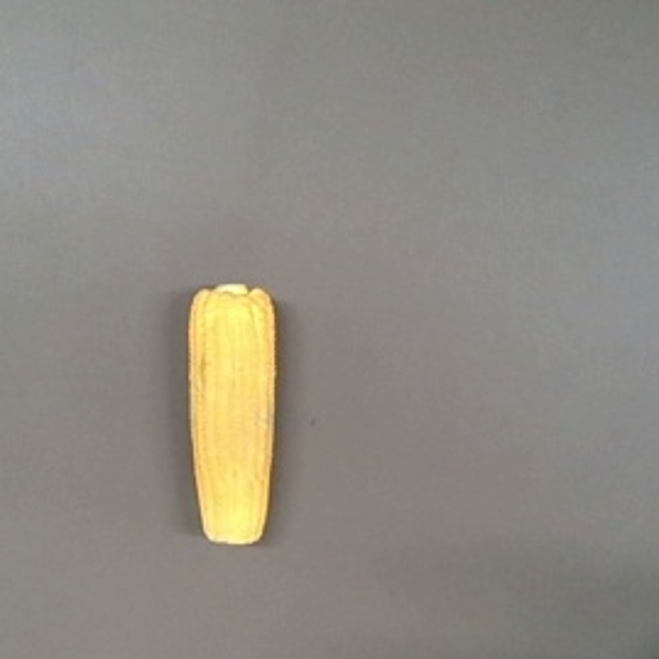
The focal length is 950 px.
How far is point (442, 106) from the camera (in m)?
0.56
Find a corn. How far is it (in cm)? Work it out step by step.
Position in the image: (233, 314)
Endpoints: (231, 285), (231, 542)
Size in pixels = 542 - 285 = 257 px
Actual size ≈ 15.5 cm
Depth = focal length × actual size / size in pixels = 950 × 15.5 / 257 = 57.3 cm
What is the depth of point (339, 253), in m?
0.58
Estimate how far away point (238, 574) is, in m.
0.61
